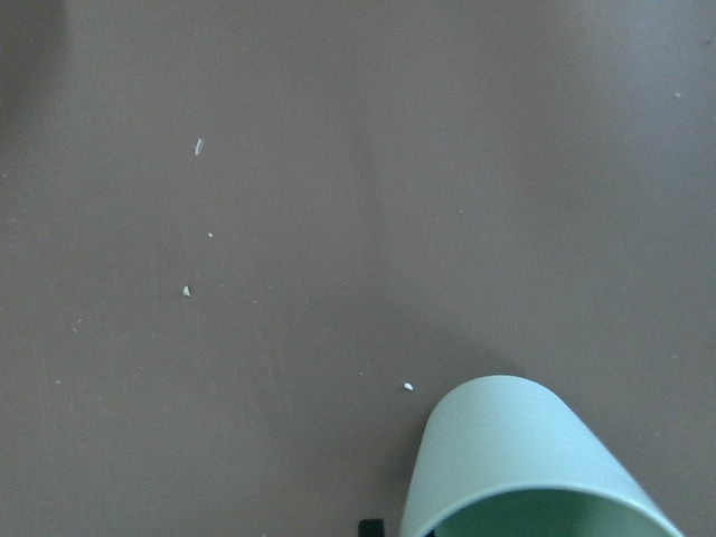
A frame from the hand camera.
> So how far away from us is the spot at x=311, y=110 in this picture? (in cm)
The spot at x=311, y=110 lies at roughly 21.0 centimeters from the camera.
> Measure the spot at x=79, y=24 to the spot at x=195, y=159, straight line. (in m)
In the real scene, the spot at x=79, y=24 and the spot at x=195, y=159 are separated by 0.077 meters, point to point.
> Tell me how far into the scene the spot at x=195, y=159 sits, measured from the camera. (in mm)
Seen from the camera, the spot at x=195, y=159 lies at a depth of 213 millimeters.
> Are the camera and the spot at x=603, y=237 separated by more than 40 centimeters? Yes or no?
No
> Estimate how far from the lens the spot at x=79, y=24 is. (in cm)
The depth of the spot at x=79, y=24 is 21.7 centimeters.
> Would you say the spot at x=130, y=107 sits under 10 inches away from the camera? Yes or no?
Yes
